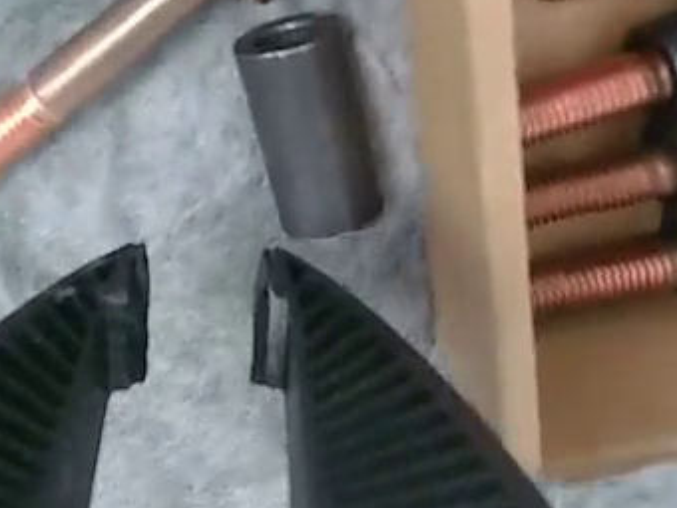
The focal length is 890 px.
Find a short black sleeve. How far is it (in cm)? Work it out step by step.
Location: (309, 122)
Opposite edges: (287, 16), (341, 234)
Apparent size = sqrt((341 - 287)^2 + (234 - 16)^2) = 225 px
Physical size: about 3.7 cm
Depth = focal length * physical size / apparent size = 890 * 3.7 / 225 = 14.6 cm
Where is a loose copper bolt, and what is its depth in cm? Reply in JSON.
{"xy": [106, 52], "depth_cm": 13.9}
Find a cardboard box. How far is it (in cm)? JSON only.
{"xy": [454, 52], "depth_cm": 12.1}
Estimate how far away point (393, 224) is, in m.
0.162
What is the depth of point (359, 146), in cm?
14.4
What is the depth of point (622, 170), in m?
0.153
